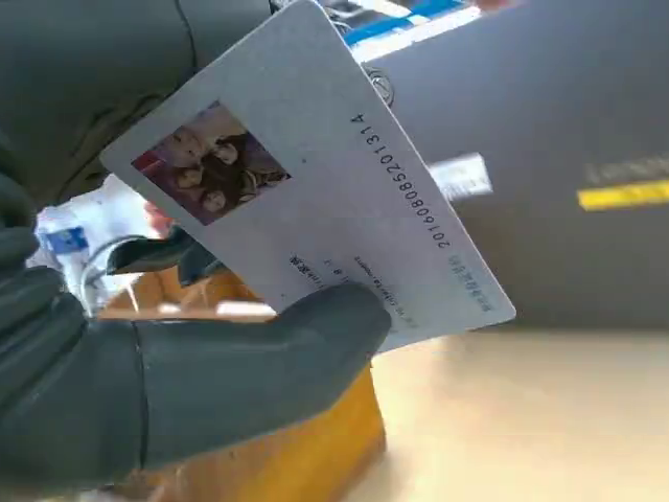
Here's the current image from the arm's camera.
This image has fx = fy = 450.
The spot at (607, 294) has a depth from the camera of 322mm.
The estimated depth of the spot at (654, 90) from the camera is 255mm.
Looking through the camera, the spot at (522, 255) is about 347mm away.
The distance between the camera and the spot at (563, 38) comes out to 268mm.
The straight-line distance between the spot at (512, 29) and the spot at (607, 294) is 201mm.
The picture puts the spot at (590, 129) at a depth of 282mm.
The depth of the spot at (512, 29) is 281mm.
